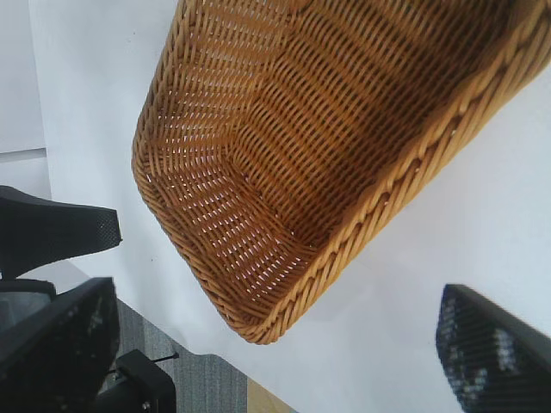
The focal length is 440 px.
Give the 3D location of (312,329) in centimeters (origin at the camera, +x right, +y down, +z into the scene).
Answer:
(2.6, 10.8, 37.1)

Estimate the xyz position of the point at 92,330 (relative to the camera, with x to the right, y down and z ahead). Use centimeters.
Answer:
(-4.5, 3.0, 10.3)

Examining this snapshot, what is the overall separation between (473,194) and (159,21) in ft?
1.054

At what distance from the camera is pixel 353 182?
306 millimetres

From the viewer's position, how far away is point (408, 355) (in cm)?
31.4

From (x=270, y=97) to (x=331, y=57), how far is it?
0.061 metres

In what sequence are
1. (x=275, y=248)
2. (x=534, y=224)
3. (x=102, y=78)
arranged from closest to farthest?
(x=534, y=224)
(x=275, y=248)
(x=102, y=78)

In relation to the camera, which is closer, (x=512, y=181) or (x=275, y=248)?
(x=512, y=181)

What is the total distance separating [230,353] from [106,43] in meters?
0.363

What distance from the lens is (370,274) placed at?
0.319 meters

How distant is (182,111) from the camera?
12.18 inches

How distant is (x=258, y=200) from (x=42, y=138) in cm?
46.3

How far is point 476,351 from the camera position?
3.97 inches

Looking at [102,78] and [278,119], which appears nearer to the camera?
[278,119]

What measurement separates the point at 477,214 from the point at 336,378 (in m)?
0.190

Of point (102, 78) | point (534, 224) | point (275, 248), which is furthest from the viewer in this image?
point (102, 78)

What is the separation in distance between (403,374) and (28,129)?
606 millimetres

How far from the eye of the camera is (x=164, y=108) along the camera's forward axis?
300 mm

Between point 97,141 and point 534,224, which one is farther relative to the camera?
point 97,141

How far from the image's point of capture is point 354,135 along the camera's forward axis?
0.974ft

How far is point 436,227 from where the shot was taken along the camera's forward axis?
27.8cm

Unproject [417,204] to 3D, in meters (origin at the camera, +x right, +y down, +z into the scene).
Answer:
(0.087, 0.002, 0.283)

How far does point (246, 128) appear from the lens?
358 millimetres
